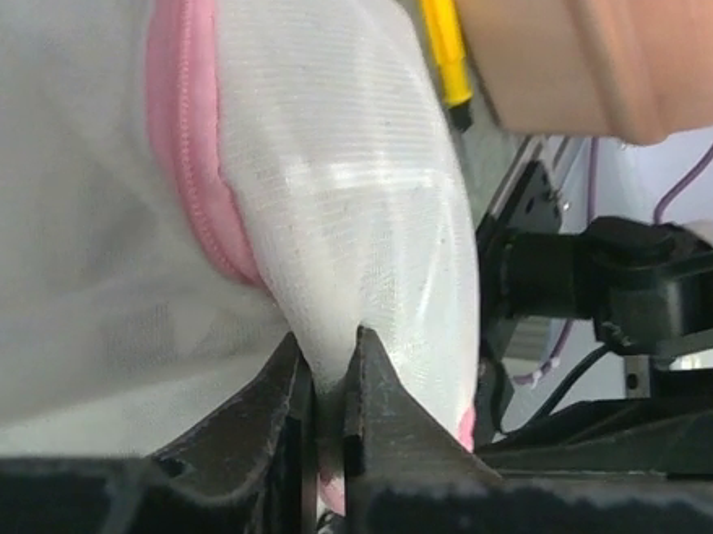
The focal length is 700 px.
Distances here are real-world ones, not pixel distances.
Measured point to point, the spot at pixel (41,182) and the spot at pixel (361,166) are 5 inches apart.
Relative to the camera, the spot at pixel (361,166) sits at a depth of 6 inches.
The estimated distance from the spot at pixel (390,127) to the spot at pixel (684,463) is 5 inches.
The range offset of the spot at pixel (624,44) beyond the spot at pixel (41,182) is 7 inches.
